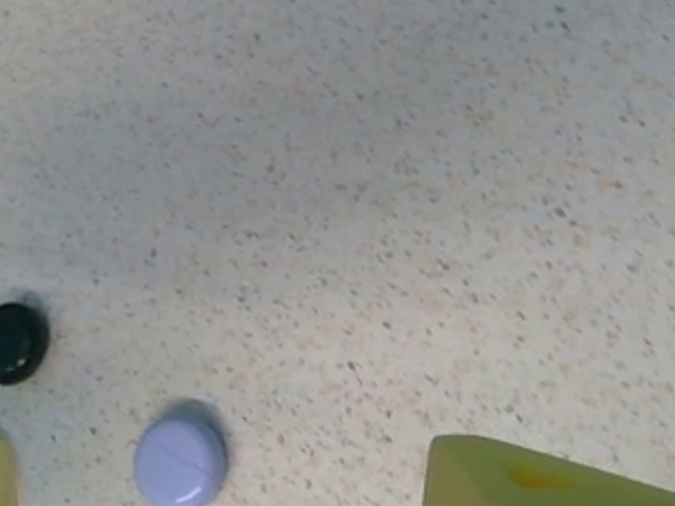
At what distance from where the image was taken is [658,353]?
0.40 metres

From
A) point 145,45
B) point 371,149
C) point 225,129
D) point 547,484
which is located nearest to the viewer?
point 547,484

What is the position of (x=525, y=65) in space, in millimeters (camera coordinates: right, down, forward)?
(94, -95, 449)

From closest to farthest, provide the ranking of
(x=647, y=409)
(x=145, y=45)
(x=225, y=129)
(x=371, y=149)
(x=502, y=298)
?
(x=647, y=409) → (x=502, y=298) → (x=371, y=149) → (x=225, y=129) → (x=145, y=45)

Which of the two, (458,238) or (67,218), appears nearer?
(458,238)

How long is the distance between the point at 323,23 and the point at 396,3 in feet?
0.14

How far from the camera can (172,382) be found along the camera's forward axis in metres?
0.48

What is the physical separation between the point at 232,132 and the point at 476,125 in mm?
140

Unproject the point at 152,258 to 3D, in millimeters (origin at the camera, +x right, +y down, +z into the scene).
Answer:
(-108, 3, 500)

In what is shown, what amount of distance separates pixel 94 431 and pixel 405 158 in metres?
0.23

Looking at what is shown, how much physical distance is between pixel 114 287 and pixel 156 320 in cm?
3.7

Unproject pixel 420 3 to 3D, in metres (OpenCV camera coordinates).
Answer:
(0.046, -0.137, 0.477)

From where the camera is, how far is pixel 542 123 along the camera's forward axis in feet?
1.44

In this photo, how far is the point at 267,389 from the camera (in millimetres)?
458

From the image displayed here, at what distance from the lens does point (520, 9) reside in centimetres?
45.7

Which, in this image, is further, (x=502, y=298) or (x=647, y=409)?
(x=502, y=298)

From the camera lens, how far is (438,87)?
463mm

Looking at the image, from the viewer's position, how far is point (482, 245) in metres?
0.44

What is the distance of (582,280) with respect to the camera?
0.42 metres

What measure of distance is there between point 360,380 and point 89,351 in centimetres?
16.4

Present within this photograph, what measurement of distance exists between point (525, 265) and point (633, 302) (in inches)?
1.92

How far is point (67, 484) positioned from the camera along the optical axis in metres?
0.49

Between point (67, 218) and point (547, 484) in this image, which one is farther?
point (67, 218)
